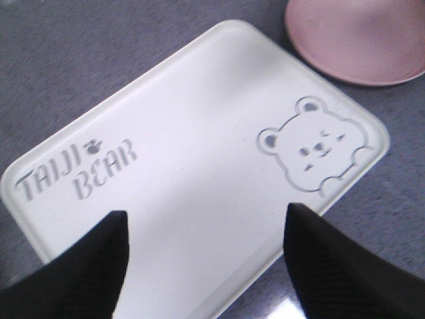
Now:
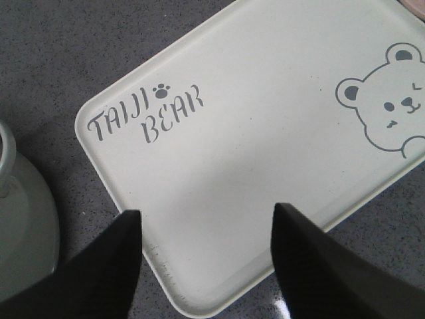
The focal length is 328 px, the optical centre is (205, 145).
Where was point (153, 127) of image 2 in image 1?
[86, 183]
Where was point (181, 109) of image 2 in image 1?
[115, 164]
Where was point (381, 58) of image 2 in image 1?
[292, 110]
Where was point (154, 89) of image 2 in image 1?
[85, 145]
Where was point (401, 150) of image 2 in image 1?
[319, 190]
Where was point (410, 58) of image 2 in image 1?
[317, 109]
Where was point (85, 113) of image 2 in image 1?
[13, 173]
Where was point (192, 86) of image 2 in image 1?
[125, 141]
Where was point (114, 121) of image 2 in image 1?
[44, 180]
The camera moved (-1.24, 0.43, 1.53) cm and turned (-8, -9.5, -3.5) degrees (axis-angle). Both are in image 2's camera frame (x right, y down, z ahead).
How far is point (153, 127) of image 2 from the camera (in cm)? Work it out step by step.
Match in image 1: (86, 183)
Lens distortion: small
Corrected for the turn = (86, 183) rotated by (8, 9.5, 3.5) degrees = (144, 131)
Parallax in x = 144 - 153 = -9 px, too small to triangulate
Depth by eye ≈ 37.4 cm
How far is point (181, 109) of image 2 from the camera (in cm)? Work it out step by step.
Match in image 1: (115, 164)
Lens distortion: small
Corrected for the turn = (115, 164) rotated by (8, 9.5, 3.5) degrees = (172, 114)
Parallax in x = 172 - 181 = -9 px, too small to triangulate
Depth by eye ≈ 37.5 cm
